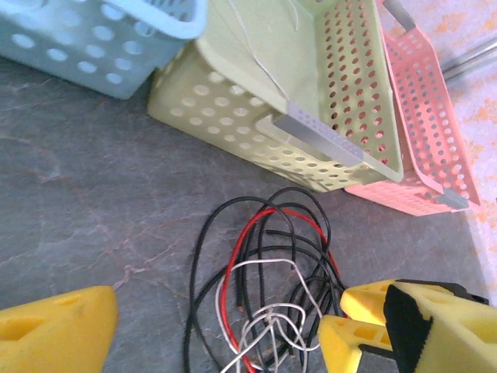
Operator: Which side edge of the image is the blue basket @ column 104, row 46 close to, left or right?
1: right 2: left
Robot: 2
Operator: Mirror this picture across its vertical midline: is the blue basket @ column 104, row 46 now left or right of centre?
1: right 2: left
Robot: 1
